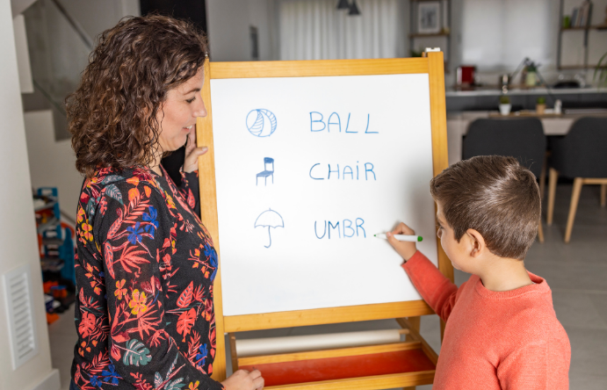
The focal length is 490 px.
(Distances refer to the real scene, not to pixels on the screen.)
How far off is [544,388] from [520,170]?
38 cm

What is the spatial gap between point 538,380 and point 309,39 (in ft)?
22.5

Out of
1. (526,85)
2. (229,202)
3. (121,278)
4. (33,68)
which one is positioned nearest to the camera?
(121,278)

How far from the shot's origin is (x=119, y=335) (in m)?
0.73

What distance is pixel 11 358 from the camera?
5.49ft

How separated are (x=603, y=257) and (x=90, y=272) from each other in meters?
3.30

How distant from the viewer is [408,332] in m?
1.40

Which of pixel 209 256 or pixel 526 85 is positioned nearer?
pixel 209 256

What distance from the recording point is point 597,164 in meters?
3.35

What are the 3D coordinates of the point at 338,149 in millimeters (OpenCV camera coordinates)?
(84, -108, 1175)

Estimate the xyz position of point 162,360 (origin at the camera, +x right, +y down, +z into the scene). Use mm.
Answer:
(-219, 256, 760)

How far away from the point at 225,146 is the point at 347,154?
29 cm

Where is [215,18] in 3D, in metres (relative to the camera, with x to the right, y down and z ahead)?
(-0.87, -1.74, 4.84)

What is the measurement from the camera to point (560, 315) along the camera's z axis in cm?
241

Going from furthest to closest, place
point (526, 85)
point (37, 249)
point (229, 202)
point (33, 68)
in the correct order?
point (526, 85) > point (33, 68) > point (37, 249) > point (229, 202)

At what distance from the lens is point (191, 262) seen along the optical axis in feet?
2.80

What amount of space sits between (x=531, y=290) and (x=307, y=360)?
585 mm

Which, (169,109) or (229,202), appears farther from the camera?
(229,202)

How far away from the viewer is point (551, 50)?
661 cm

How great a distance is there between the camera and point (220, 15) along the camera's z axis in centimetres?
504

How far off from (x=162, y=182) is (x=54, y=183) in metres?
2.70

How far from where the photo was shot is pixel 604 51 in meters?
6.33

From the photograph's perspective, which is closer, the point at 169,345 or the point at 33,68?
the point at 169,345
